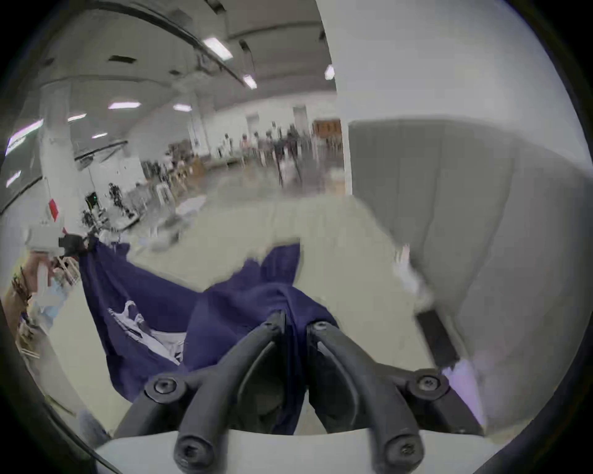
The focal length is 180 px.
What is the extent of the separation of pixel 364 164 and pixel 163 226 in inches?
38.70

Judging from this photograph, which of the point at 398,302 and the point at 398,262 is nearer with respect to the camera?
the point at 398,302

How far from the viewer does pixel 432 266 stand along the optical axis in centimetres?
33.1

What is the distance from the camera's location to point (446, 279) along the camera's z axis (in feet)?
0.92

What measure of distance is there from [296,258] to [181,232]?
67.0cm

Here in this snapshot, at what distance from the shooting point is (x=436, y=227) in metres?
0.30

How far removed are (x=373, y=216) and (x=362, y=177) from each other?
18.9 centimetres

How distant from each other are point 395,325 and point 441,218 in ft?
0.80

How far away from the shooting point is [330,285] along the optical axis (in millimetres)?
427

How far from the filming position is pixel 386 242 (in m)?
0.53

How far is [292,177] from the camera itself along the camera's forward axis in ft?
9.72

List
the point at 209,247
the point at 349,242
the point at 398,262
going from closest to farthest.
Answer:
the point at 398,262 → the point at 349,242 → the point at 209,247

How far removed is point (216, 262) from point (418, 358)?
626 millimetres

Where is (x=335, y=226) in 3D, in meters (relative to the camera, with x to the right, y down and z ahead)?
(0.145, -0.040, 0.647)

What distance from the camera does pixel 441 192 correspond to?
270 mm

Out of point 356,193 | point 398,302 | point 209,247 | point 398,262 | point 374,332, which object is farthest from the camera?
point 356,193

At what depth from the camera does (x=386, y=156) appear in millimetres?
466

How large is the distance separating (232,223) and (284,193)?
6.300 feet

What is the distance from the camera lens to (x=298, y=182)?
2982 mm

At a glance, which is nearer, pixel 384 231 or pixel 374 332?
pixel 374 332

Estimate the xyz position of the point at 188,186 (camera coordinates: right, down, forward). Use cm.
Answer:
(-319.8, -150.4, 443.4)

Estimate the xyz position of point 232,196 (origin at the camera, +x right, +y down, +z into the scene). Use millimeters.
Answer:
(-1151, -745, 2960)

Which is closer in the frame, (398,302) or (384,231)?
(398,302)
